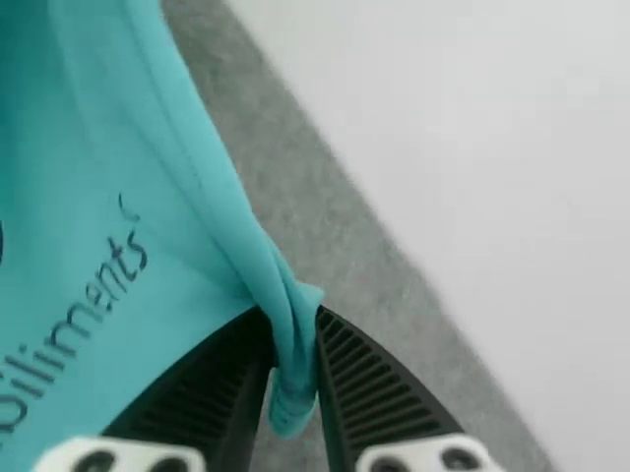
<question>What's the length of the vector from the point at (453, 134) to the point at (163, 383)? Report lengths in millimetres.</question>
<answer>It comes to 274 mm.</answer>
<question>What's the length of the vector from the point at (298, 96) to the point at (371, 322)? Report lengths in millimetres.</question>
<answer>It comes to 171 mm.</answer>
<question>What's the length of the vector from the point at (361, 78) to the point at (560, 227)? Report lengths in millimetres.</question>
<answer>It comes to 176 mm.</answer>
<question>quick check: the point at (163, 383) or the point at (560, 227) closer to cam?</question>
<answer>Looks like the point at (163, 383).</answer>
